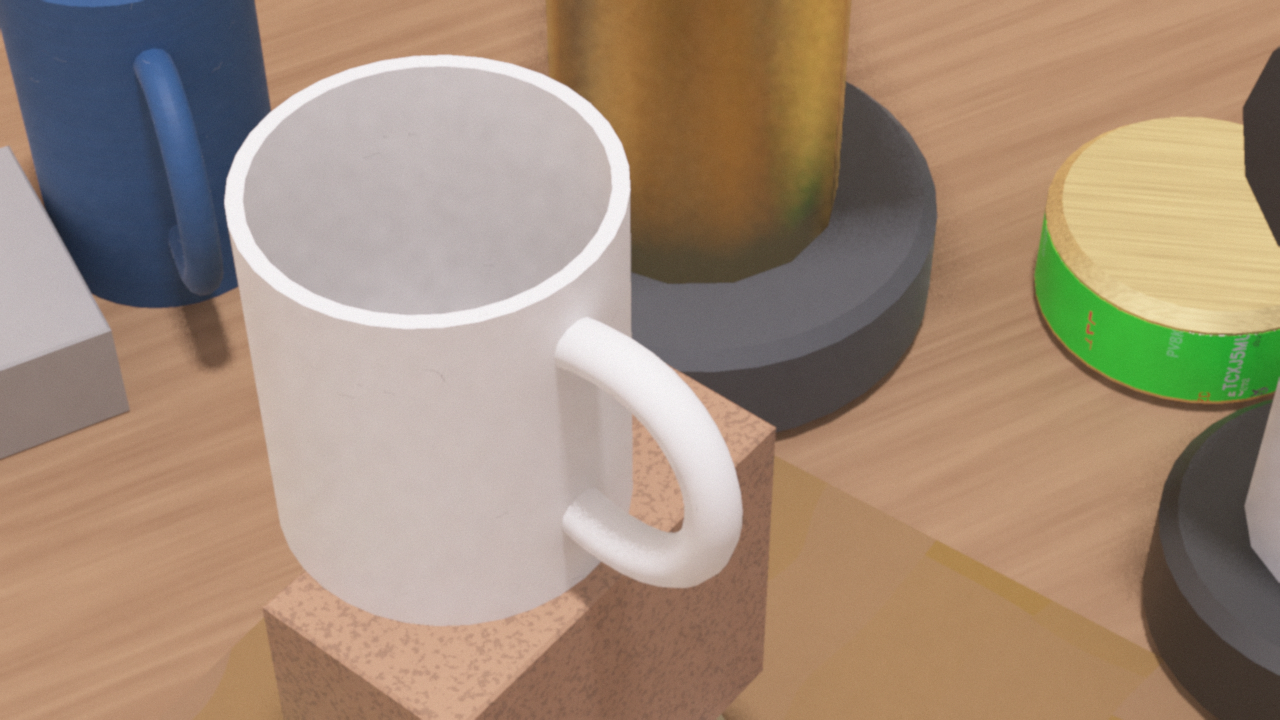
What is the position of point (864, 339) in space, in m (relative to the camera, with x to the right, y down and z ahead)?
(0.059, -0.005, 0.636)

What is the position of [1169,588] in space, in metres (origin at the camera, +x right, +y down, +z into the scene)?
(0.126, 0.054, 0.578)

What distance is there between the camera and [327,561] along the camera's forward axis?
1.489 ft

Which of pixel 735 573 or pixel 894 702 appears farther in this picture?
pixel 894 702

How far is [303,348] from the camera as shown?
41.0 centimetres

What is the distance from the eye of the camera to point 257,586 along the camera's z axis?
2.013ft

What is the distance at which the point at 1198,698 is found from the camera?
0.581m

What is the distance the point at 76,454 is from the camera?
64.5 centimetres

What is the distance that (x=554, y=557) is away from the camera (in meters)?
0.451

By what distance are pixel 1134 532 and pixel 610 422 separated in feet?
0.745

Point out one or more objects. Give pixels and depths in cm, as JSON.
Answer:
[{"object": "mug", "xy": [467, 405], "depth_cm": 41.2}]

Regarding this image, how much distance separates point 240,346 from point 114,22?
10.5cm

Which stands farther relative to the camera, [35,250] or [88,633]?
[35,250]

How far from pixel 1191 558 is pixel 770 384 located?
118 mm

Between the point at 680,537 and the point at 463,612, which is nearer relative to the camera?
the point at 680,537

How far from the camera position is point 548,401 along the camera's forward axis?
16.55 inches

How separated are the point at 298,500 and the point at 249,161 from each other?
0.065 meters

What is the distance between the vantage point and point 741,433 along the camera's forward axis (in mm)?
488
